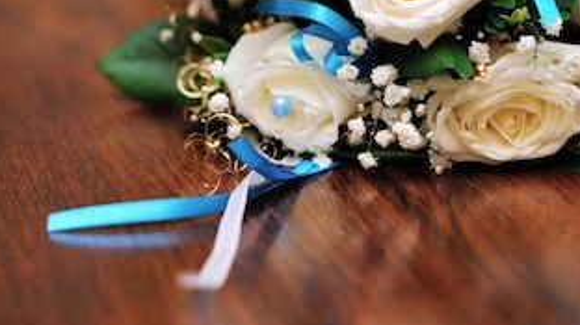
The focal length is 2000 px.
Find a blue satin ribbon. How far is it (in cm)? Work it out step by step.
Position in the image: (183, 205)
Edge pixels: (49, 231), (335, 164)
Size in pixels = √((335 - 49)² + (231 - 164)²) = 294 px
Actual size ≈ 10.4 cm
Depth = focal length · actual size / size in pixels = 2000 · 10.4 / 294 = 70.7 cm
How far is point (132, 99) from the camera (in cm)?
86.2
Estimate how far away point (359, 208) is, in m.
0.715
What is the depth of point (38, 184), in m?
0.750
